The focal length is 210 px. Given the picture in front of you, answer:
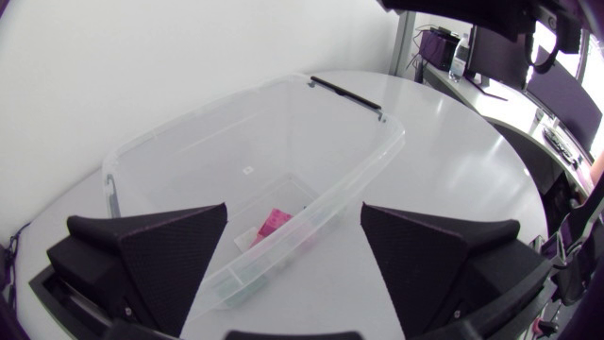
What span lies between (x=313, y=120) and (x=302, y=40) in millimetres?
499

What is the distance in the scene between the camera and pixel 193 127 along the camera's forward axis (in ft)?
0.743

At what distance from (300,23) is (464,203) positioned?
0.693m

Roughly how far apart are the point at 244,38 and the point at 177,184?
1.506ft

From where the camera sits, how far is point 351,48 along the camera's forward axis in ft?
2.878

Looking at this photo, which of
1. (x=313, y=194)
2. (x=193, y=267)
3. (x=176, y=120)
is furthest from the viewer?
(x=313, y=194)

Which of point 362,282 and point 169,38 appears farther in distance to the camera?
point 169,38

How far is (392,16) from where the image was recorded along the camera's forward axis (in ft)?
3.186

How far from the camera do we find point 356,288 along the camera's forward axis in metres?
0.236

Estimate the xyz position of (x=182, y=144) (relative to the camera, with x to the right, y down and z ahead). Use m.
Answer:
(-0.127, -0.012, 0.224)

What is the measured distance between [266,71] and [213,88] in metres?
0.185

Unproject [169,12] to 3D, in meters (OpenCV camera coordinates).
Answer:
(-0.279, -0.318, 0.344)

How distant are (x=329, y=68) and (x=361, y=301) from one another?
33.13 inches

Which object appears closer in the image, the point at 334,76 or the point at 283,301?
the point at 283,301

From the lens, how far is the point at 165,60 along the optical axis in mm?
406

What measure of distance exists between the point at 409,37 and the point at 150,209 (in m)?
0.961

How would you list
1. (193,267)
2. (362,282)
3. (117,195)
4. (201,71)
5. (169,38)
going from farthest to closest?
(201,71), (169,38), (362,282), (117,195), (193,267)

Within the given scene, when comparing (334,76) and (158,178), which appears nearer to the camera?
(158,178)

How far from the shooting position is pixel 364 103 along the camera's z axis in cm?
23.6

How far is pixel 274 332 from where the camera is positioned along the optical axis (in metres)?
0.193

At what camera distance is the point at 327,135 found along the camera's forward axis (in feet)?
0.999

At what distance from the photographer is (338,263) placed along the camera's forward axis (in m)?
0.266

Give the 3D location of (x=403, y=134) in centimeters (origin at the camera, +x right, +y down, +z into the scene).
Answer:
(11.2, -2.0, 19.6)
